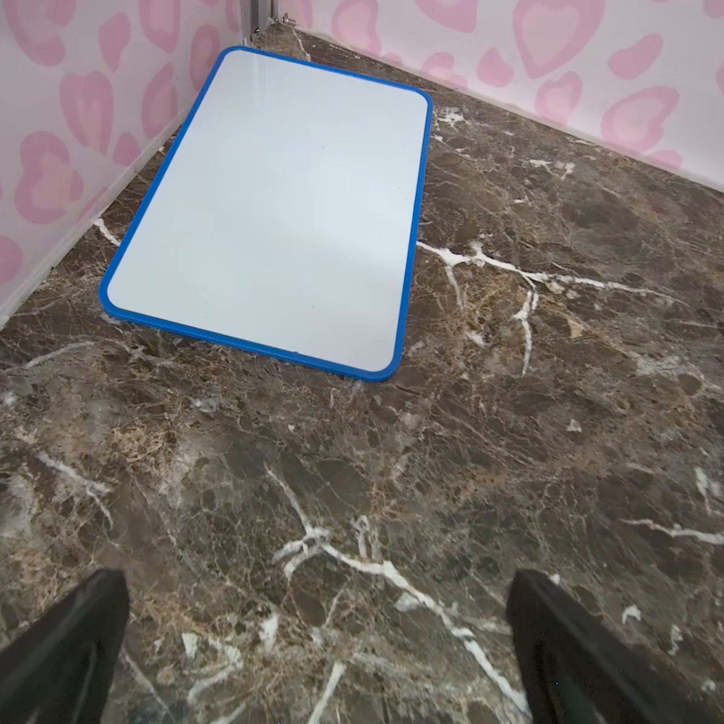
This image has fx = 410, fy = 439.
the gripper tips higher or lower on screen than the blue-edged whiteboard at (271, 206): lower
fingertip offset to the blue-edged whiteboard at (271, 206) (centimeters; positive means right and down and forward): [-3.5, -4.5, 27.7]
